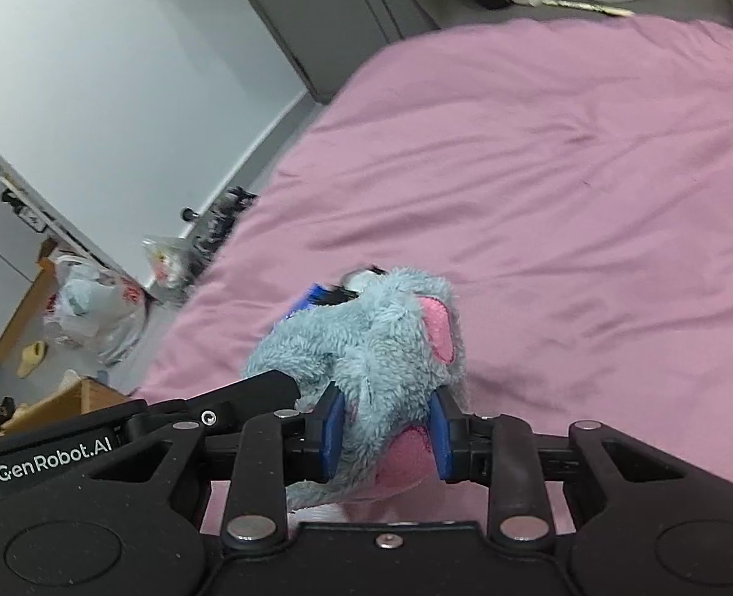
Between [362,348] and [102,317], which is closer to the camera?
[362,348]

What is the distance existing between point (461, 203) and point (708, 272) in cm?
19.4

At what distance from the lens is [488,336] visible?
28.3 cm

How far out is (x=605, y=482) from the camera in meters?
0.065

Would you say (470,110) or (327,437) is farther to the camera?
(470,110)

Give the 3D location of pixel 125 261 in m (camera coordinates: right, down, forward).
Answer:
(-0.730, -0.103, 1.271)

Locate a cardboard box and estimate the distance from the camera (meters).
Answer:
(71, 401), 0.330 meters

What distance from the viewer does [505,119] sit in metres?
0.381

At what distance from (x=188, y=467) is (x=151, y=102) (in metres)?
1.416

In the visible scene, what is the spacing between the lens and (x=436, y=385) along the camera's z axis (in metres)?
0.136

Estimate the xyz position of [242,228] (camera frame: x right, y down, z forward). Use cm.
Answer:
(-13.5, -7.4, 49.1)

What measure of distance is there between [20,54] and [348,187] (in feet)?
3.706

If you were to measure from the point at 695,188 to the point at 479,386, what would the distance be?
202mm

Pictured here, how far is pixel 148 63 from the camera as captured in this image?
1149 millimetres

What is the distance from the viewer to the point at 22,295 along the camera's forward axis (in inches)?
77.64

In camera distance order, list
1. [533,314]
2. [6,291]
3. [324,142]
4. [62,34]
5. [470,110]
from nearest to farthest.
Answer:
[533,314] → [470,110] → [324,142] → [62,34] → [6,291]

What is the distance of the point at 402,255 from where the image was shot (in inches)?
14.12

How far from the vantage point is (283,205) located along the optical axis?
46.8cm
